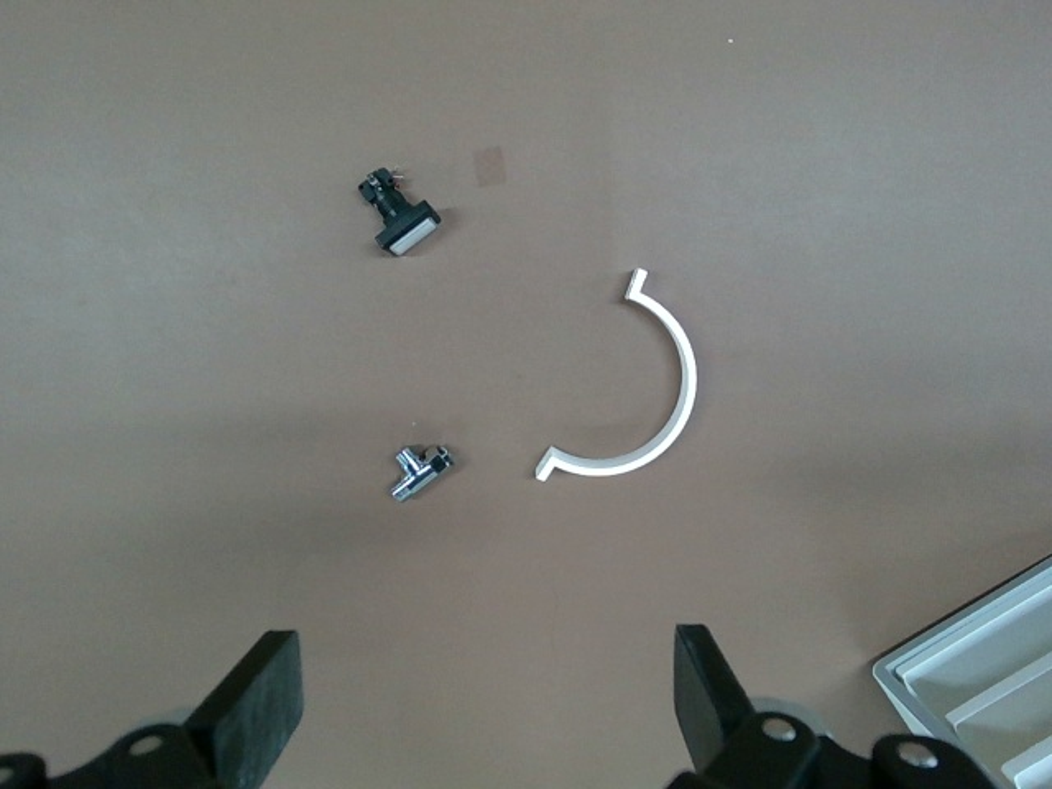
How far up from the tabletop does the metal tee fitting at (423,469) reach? 17mm.
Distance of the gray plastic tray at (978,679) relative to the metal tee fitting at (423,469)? 526mm.
